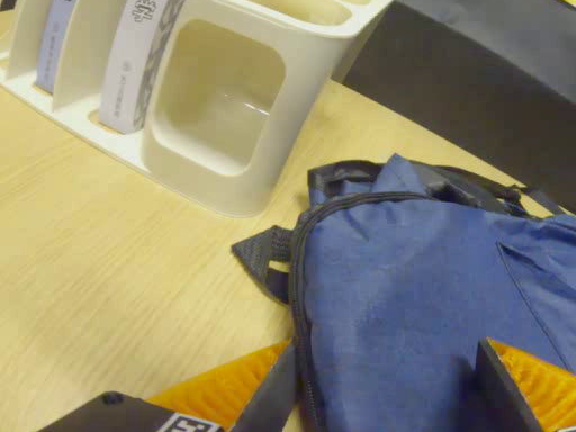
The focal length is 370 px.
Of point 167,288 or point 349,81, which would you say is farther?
point 349,81

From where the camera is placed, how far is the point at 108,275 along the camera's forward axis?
214 mm

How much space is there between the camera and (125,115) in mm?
301

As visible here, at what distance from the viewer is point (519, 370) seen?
103mm

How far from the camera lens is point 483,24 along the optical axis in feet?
1.54

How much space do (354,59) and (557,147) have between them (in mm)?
413

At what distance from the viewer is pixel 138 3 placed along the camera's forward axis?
9.20 inches

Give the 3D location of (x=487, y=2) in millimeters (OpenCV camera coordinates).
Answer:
(298, -408, 449)

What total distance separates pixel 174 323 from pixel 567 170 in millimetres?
676

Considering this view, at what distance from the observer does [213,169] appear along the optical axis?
10.62 inches

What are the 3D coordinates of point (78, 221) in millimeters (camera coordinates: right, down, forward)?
(-155, 4, 235)

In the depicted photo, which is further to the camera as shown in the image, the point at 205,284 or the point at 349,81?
the point at 349,81

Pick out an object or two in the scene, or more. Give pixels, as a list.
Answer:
- schoolbag (452, 308)

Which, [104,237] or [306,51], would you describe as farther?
[104,237]

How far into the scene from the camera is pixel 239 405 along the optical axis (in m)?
0.10

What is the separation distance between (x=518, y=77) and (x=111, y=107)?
0.59 m

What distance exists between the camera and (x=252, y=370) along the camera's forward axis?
12.4 cm

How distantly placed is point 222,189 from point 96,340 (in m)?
0.15
